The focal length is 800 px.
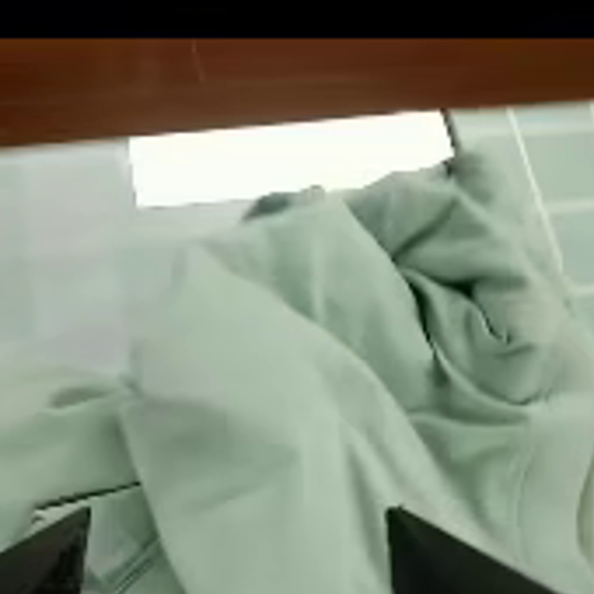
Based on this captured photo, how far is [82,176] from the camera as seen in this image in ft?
1.35

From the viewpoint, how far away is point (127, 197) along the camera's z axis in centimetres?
41.0

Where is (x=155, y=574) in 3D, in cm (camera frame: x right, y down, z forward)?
(-5.9, 11.7, 32.4)

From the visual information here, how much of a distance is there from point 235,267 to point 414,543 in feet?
0.77

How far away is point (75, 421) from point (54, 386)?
20 millimetres

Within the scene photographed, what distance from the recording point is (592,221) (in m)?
0.47

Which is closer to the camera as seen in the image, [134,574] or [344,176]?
[134,574]

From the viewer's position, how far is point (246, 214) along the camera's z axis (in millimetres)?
422

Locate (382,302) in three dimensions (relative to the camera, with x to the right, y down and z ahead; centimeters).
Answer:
(4.1, 0.3, 39.6)

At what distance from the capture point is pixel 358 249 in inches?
15.91

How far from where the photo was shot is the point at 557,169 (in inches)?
18.93

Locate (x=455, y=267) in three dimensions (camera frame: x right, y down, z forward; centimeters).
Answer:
(7.9, -1.4, 41.4)

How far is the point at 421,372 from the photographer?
38.9cm

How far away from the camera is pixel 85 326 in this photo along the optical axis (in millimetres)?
369

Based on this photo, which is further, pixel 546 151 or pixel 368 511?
pixel 546 151

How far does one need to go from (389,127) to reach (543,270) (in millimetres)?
118

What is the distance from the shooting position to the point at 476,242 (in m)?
0.42

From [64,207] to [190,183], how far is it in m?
0.07

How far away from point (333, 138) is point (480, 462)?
0.20 meters

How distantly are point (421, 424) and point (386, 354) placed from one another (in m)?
0.04
